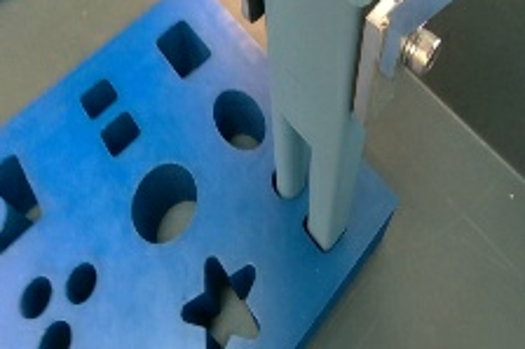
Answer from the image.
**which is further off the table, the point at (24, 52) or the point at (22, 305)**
the point at (22, 305)

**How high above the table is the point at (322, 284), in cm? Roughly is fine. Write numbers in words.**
five centimetres

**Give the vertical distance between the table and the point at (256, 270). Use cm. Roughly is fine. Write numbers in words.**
five centimetres

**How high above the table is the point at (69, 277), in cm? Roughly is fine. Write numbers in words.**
five centimetres

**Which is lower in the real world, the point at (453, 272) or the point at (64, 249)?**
the point at (453, 272)

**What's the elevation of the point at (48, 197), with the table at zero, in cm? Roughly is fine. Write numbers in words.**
five centimetres

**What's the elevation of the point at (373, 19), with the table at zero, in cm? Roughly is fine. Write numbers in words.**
twenty centimetres

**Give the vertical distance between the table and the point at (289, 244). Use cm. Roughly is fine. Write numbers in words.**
five centimetres

